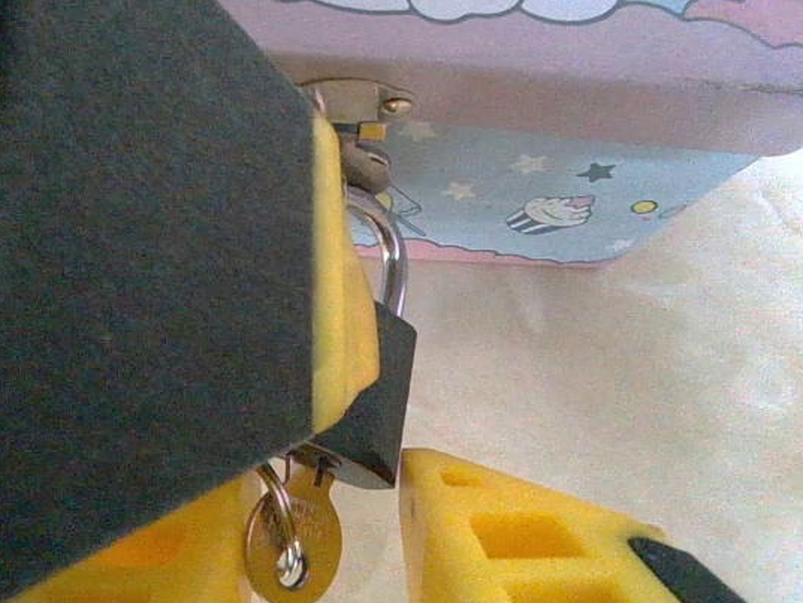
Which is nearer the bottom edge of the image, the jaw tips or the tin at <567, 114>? The jaw tips are closer to the bottom edge than the tin at <567, 114>.
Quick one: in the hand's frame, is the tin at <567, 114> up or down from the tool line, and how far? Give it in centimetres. It's 5.3 cm up in the gripper's frame.
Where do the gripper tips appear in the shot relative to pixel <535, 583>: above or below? The gripper tips appear above pixel <535, 583> in the shot.
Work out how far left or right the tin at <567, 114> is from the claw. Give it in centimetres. That's 3.6 cm to the right.
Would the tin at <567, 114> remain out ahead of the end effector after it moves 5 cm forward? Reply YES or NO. NO
